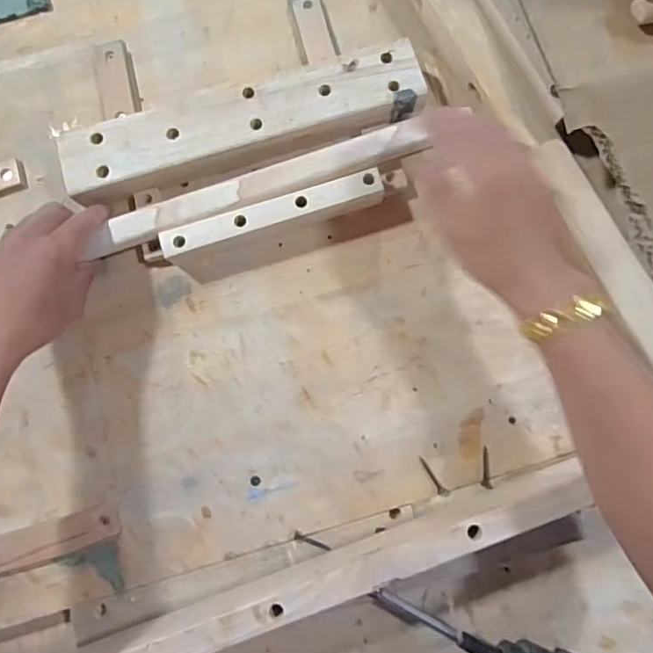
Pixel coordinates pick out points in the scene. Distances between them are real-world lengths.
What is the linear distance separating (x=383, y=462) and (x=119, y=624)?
229 millimetres

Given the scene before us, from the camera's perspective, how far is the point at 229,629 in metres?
0.377

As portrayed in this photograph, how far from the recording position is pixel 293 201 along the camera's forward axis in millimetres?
411

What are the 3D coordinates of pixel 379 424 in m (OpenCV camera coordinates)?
(0.041, 0.075, 0.434)

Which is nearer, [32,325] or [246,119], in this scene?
[32,325]

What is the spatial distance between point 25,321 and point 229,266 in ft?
0.515

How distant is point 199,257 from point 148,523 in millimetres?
211

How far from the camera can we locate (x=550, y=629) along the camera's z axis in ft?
1.435

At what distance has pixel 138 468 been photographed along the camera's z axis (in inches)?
16.98

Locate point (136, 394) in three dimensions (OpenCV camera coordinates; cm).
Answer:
(-15.3, 5.2, 43.7)

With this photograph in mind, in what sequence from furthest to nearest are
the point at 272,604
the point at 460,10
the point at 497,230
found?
1. the point at 460,10
2. the point at 272,604
3. the point at 497,230

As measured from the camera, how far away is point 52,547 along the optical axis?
425 mm

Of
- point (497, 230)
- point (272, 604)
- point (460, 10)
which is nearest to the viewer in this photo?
point (497, 230)

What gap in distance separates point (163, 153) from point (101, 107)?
103 millimetres

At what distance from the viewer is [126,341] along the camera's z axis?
442 millimetres

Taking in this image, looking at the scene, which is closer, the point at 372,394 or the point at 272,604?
the point at 272,604

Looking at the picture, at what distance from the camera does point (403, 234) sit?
1.451 ft

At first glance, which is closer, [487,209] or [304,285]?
[487,209]

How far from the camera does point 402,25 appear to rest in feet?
1.512

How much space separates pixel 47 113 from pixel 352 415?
15.00 inches

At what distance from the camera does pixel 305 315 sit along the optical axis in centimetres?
44.0

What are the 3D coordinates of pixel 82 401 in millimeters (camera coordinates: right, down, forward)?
(-198, 58, 437)

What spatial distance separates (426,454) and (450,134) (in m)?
0.244
